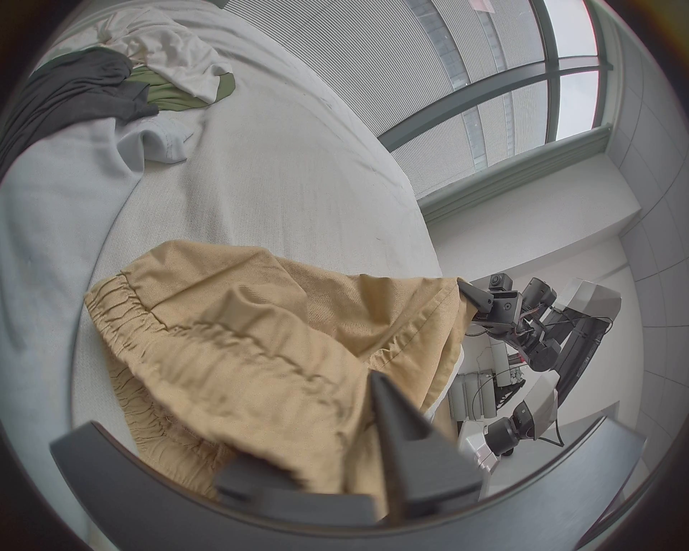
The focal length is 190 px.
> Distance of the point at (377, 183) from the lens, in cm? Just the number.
57.4
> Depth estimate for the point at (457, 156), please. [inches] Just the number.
49.8
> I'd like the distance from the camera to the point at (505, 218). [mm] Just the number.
1476
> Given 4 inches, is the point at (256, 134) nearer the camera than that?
No
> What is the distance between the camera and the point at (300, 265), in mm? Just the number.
186
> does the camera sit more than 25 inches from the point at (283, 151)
No
